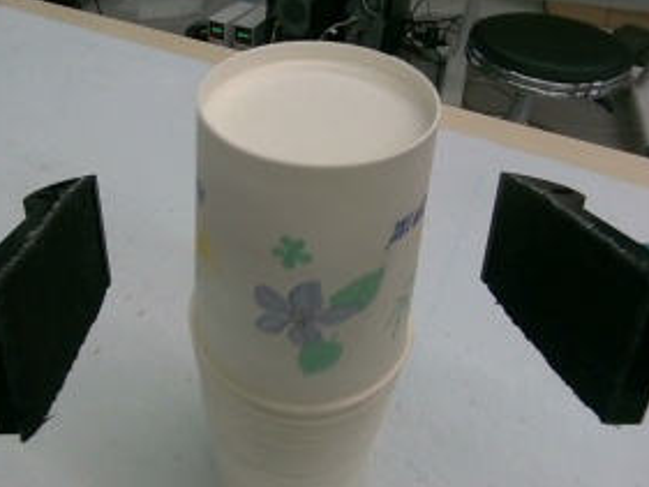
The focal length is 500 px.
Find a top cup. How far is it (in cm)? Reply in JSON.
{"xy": [319, 111], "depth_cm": 12.0}
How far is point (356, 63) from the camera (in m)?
0.137
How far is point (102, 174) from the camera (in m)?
0.384
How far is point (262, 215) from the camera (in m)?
0.113
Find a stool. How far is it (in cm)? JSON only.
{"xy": [543, 51], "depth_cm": 99.0}
